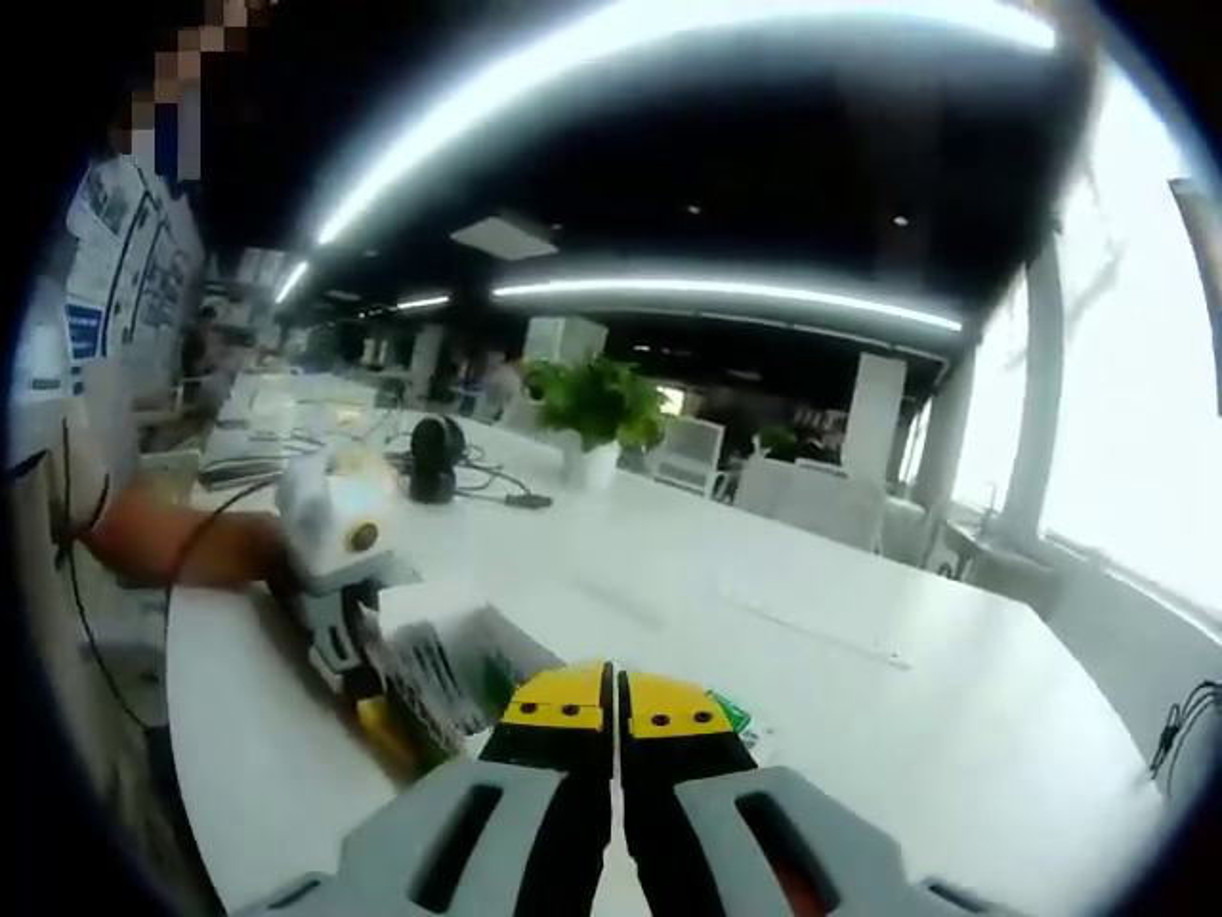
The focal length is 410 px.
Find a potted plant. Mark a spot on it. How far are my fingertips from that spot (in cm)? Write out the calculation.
Where the fingertips would meet: pixel (665, 635), depth ≈ 12.8 cm
Potted plant: pixel (604, 405), depth ≈ 88.4 cm
Forward = object depth − fingertip depth = 88.4 − 12.8 = 75.6 cm
Right of the fingertips ≈ -7.1 cm
Down from the fingertips ≈ -19.7 cm
Straight-line distance = √(forward² + right² + down²) = √(75.6² + (-7.1)² + (-19.7)²) = 78.4 cm
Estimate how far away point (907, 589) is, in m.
0.650
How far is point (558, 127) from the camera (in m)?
1.870
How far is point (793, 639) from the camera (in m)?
0.413
